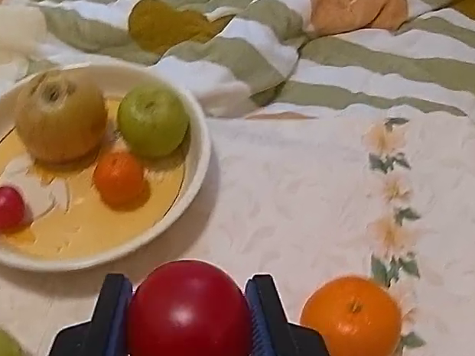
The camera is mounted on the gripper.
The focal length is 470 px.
Which do you think is wider in real life, the green apple at pixel [154, 121] or the small red fruit at pixel [3, 208]?
[A] the small red fruit [B] the green apple
Answer: [B] the green apple
Would you say the large yellowish fruit at pixel [60, 117] is wider than 110 mm?
[A] No [B] Yes
Answer: [A] No
If the robot picked up the red tomato at pixel [189, 327], would it need to carry it left or right to reach the small red fruit at pixel [3, 208]?
[A] left [B] right
Answer: [A] left
Identify the direction, left or right, in which the orange at pixel [351, 323] must move to be horizontally centred in the picture.
[A] right [B] left
Answer: [B] left
